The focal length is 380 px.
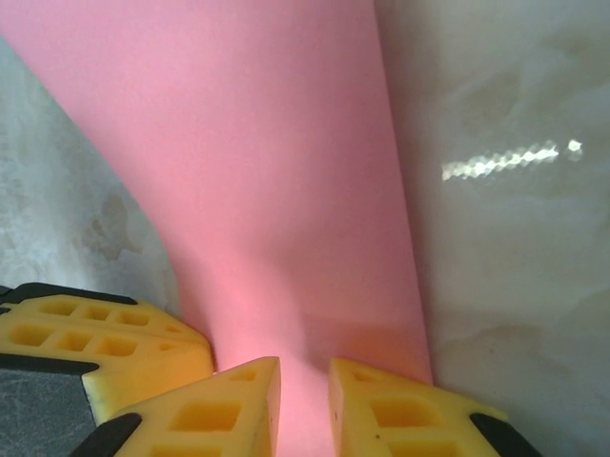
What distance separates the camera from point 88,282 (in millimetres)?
195

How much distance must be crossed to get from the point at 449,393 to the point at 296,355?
0.137ft

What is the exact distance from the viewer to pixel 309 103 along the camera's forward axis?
0.079 m

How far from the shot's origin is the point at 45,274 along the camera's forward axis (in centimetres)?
24.5

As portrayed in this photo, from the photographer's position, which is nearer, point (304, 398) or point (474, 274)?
point (474, 274)

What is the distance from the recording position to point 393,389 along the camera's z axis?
0.235ft

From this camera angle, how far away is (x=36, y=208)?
22.5 cm

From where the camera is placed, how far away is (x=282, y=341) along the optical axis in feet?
0.334

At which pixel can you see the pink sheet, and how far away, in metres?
(267,171), 0.091 metres

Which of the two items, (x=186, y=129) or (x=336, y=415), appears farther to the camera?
(x=186, y=129)

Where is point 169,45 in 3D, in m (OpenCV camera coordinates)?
(-0.039, -0.053, 0.105)

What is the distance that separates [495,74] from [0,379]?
0.120 m

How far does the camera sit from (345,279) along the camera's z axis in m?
0.082

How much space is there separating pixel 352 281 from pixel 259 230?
2.9 cm

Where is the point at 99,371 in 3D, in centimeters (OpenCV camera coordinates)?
(-5.3, 3.6, 9.6)

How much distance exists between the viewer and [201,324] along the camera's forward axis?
129mm

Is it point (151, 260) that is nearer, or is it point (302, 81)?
point (302, 81)
